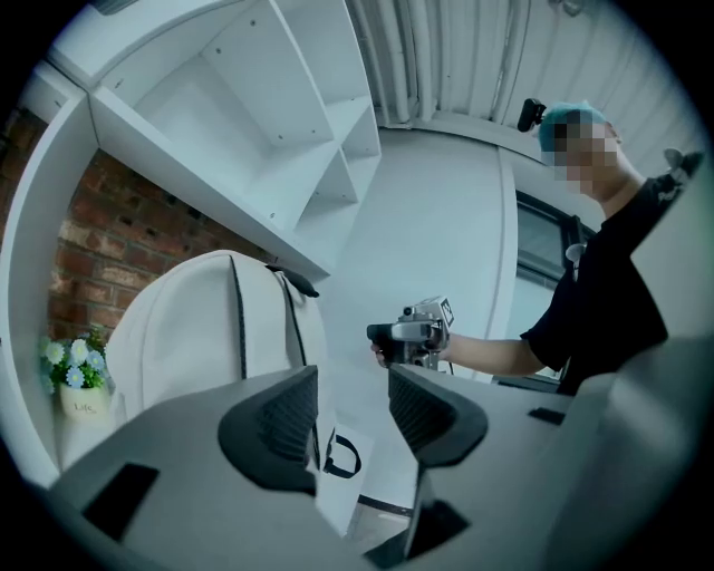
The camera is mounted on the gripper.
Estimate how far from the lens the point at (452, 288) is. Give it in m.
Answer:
Somewhere near 0.812 m.
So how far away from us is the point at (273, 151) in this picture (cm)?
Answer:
Around 43.3 cm.
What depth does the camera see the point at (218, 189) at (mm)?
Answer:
It's 186 mm away.
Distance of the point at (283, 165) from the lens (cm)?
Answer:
Somewhere near 39.9 cm.
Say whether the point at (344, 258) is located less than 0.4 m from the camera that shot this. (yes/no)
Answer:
no
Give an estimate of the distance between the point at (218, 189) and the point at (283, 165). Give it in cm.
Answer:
Looks like 29.1 cm.
